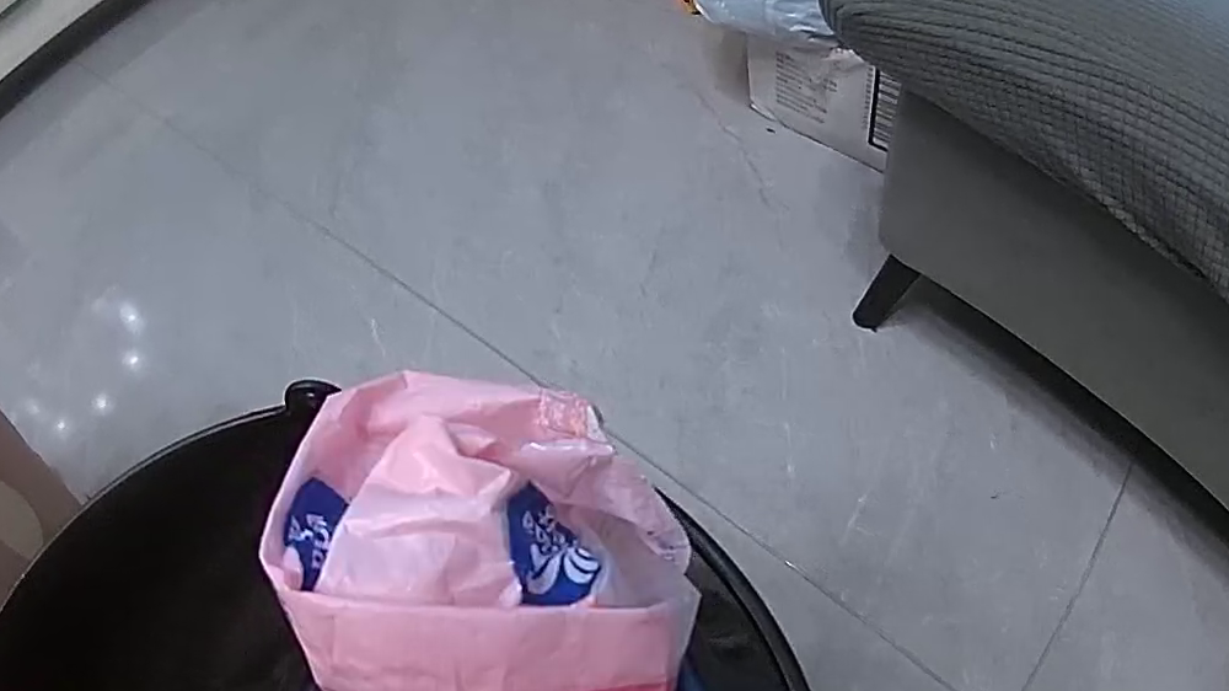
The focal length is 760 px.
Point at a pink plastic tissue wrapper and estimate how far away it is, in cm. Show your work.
Position in the image: (494, 504)
Opposite edges: (268, 519), (693, 620)
Apparent size = √((693 − 268)² + (620 − 519)²) = 437 px
True size ≈ 5.7 cm
Depth = focal length × true size ÷ apparent size = 760 × 5.7 ÷ 437 = 9.9 cm
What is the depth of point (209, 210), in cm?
95.8
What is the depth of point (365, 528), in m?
0.093
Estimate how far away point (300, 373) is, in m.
0.767
